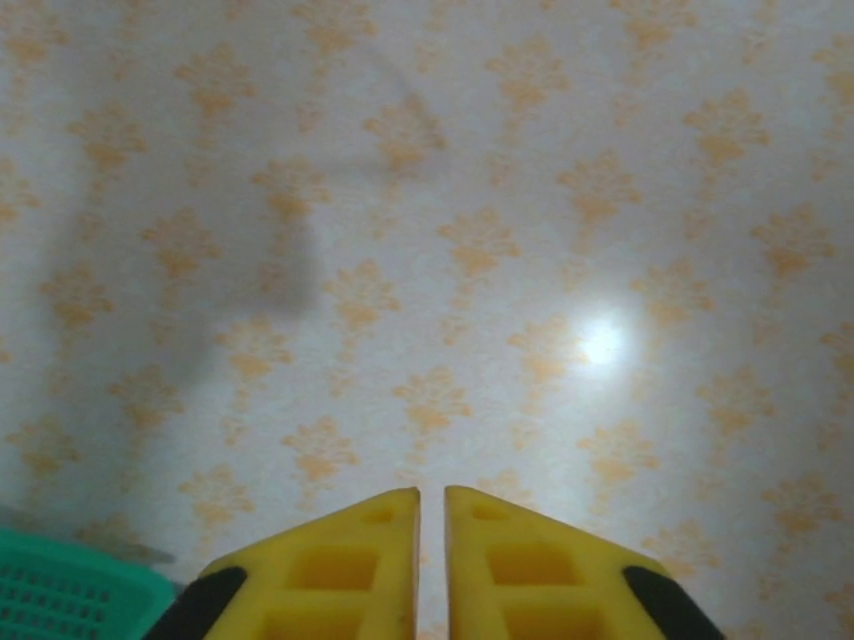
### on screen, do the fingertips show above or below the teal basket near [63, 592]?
above

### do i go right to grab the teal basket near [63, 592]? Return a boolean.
false

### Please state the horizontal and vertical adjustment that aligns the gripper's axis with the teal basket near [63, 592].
left by 26.6 cm; down by 27.0 cm

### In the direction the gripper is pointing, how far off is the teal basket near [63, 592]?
17.9 cm

